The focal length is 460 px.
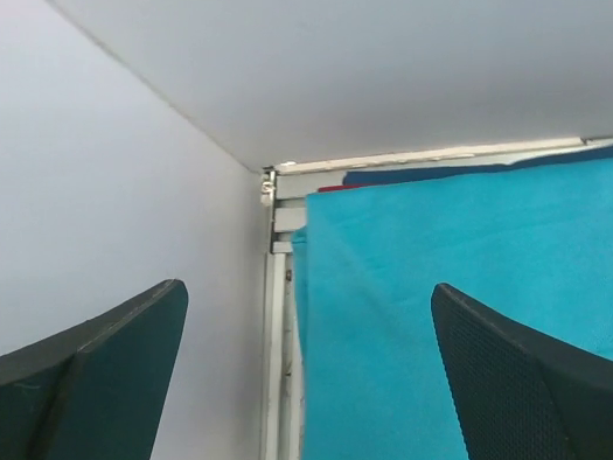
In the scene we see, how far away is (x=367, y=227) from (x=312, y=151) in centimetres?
8.9

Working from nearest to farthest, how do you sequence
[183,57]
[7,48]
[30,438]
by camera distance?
[30,438]
[7,48]
[183,57]

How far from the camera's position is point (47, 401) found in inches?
2.90

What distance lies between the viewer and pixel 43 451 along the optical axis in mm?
73

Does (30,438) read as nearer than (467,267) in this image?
Yes

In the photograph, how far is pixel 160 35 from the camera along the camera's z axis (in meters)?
0.222

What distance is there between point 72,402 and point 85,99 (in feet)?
0.582

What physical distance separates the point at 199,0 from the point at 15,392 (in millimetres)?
181

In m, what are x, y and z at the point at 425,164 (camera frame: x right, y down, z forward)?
(0.091, -0.051, 0.351)

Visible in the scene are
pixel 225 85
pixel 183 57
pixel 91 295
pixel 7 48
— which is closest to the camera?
pixel 7 48

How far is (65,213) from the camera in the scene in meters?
0.203

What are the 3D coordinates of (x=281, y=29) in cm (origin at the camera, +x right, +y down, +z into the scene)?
(-1.1, -9.4, 21.5)

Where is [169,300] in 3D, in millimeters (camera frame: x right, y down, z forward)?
(-40, 21, 136)

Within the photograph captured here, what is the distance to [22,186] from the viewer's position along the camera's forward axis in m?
0.183

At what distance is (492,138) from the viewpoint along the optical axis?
0.323m

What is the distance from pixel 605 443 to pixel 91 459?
0.291ft

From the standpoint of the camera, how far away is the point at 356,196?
0.309 m

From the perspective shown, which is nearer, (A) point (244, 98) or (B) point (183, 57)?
(B) point (183, 57)

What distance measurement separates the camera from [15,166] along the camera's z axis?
0.592ft

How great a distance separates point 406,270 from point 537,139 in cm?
13.9

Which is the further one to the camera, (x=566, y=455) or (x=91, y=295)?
(x=91, y=295)

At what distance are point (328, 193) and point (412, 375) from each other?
130 millimetres

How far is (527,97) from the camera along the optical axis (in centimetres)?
26.9
